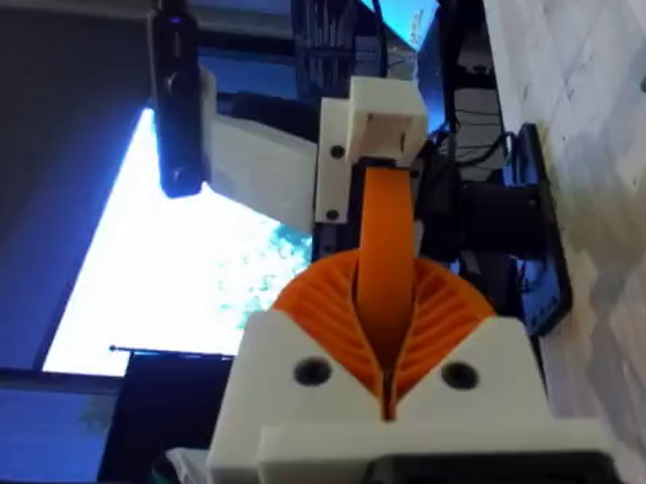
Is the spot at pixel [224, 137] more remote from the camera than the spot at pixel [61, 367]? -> Nope
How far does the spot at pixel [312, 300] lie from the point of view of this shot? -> About 14 cm.
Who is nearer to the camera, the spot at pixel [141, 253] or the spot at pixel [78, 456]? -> The spot at pixel [78, 456], by the look of it.
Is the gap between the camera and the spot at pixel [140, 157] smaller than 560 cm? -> Yep
